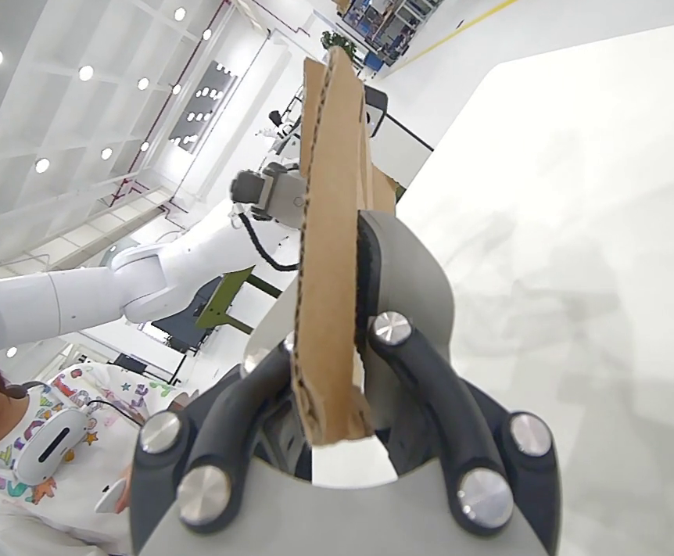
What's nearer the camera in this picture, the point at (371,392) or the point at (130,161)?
point at (371,392)
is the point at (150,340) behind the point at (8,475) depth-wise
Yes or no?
yes
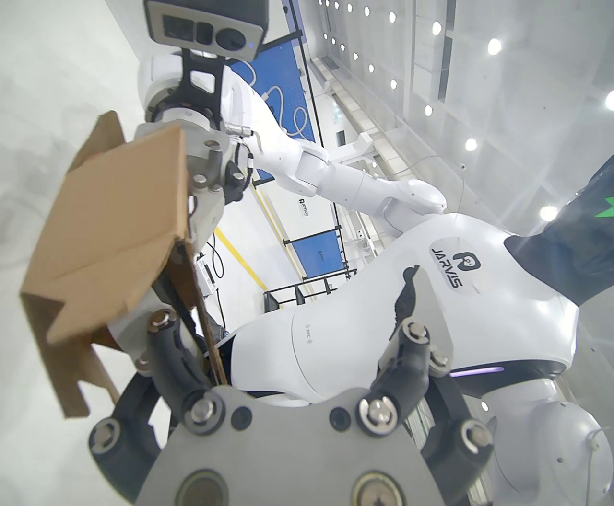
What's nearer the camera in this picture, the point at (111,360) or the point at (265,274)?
point at (111,360)
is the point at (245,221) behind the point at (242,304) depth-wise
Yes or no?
yes
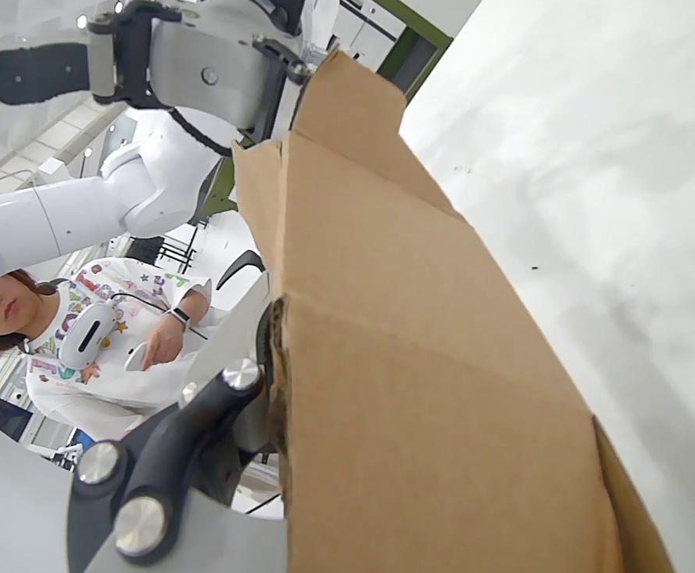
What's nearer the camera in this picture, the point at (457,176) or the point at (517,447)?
point at (517,447)
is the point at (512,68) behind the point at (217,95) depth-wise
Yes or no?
yes
